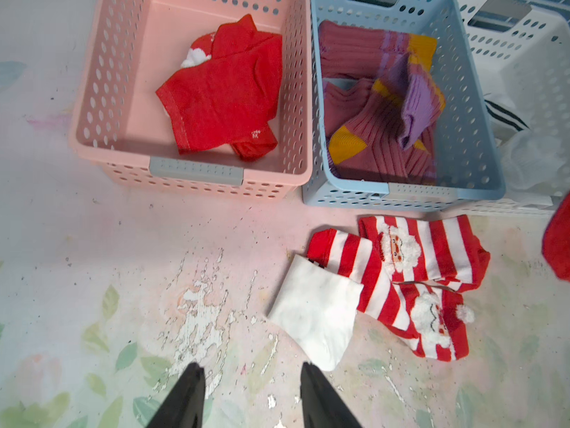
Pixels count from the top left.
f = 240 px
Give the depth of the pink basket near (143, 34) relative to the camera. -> Depth: 322 mm.
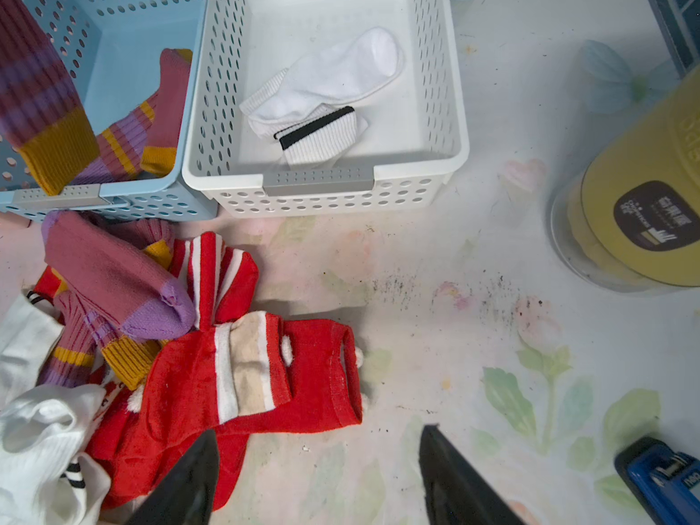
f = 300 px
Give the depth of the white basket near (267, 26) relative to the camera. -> Depth: 375 mm.
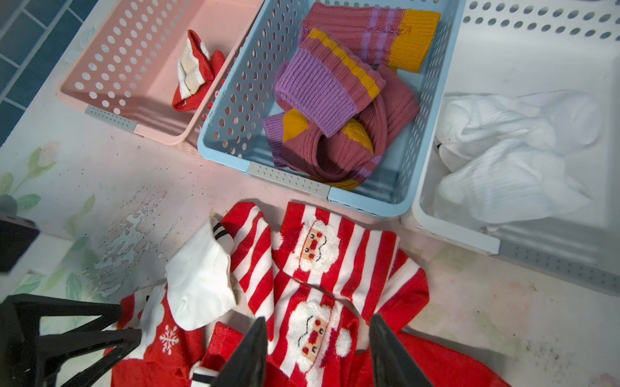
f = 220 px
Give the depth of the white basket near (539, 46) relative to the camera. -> Depth: 279 mm.
